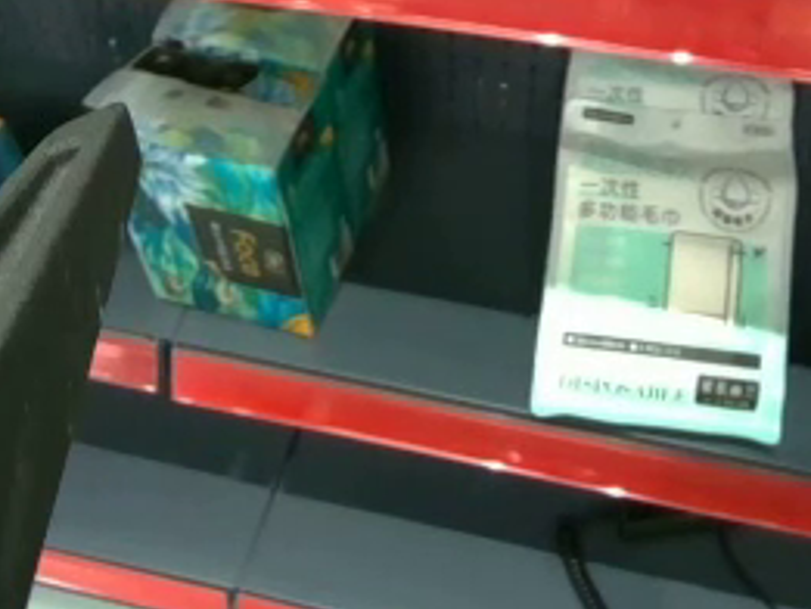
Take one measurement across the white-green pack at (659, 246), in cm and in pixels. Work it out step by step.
True span ≈ 16.4 cm
Edge pixels: (556, 235), (790, 261)
Span in pixels = √((790 - 556)² + (261 - 235)²) = 235 px
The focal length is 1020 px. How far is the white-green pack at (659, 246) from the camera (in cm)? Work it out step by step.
Distance = focal length · true span / span in pixels = 1020 · 16.4 / 235 = 71.2 cm
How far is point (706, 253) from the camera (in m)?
0.711
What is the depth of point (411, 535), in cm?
98.9
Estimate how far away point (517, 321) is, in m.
0.764
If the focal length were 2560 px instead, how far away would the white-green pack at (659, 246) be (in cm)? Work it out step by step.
Distance = focal length · true span / span in pixels = 2560 · 16.4 / 235 = 178.7 cm
